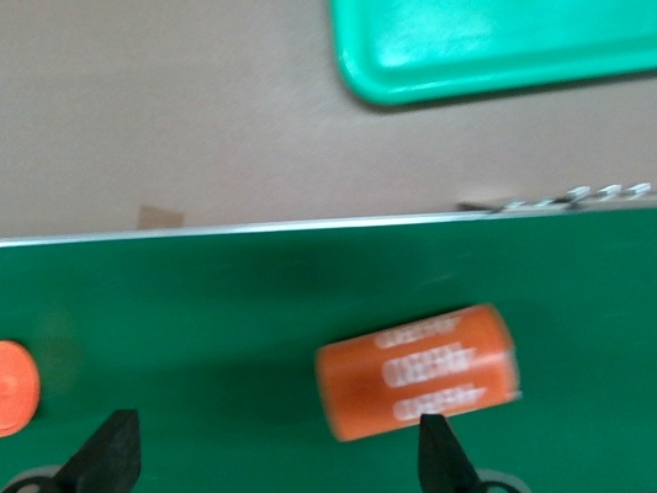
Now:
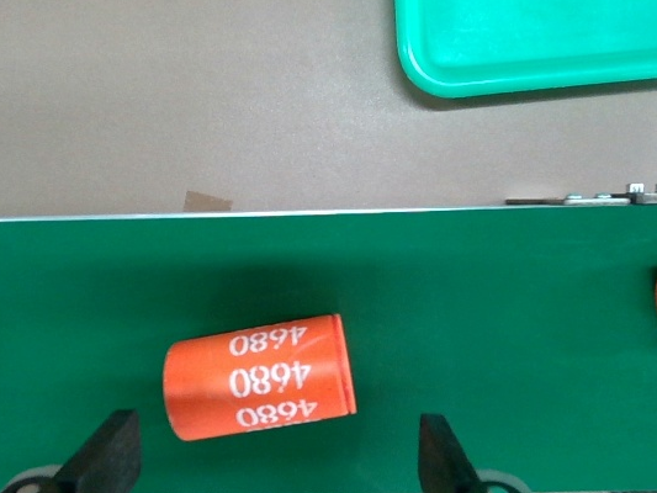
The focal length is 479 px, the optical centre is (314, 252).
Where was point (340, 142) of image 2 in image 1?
[289, 150]
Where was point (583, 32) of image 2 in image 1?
[533, 28]
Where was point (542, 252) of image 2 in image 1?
[481, 262]
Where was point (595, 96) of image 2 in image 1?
[548, 94]
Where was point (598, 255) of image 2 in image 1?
[538, 264]
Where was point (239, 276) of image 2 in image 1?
[178, 296]
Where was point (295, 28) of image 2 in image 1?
[237, 37]
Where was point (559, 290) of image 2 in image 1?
[499, 300]
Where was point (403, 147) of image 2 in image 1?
[352, 153]
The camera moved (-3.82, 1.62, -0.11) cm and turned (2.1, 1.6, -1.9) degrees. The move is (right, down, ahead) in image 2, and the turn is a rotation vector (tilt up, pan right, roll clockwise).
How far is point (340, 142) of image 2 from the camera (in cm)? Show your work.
Match in image 1: (289, 150)
Lens distortion: small
Without the rotation = (289, 150) rotated by (-2.1, -1.6, 1.9) degrees = (279, 167)
Shift in x = 279 - 340 = -61 px
Pixels from centre = 279 - 314 = -35 px
Depth = (focal length * move right - pixels from centre * move ahead) / shift = (479 * (-3.82) - (-35) * (-0.11)) / (-61) = (-1829.78 - 3.85) / (-61) = -1833.63 / (-61) = 30.1 cm
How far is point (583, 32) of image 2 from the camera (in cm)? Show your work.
Match in image 1: (533, 28)
Lens distortion: small
Without the rotation = (533, 28) rotated by (-2.1, -1.6, 1.9) degrees = (521, 59)
Shift in x = 521 - 583 = -62 px
Pixels from centre = 521 - 314 = 207 px
Depth = (focal length * move right - pixels from centre * move ahead) / shift = (479 * (-3.82) - 207 * (-0.11)) / (-62) = (-1829.78 - (-22.77)) / (-62) = -1807.01 / (-62) = 29.1 cm
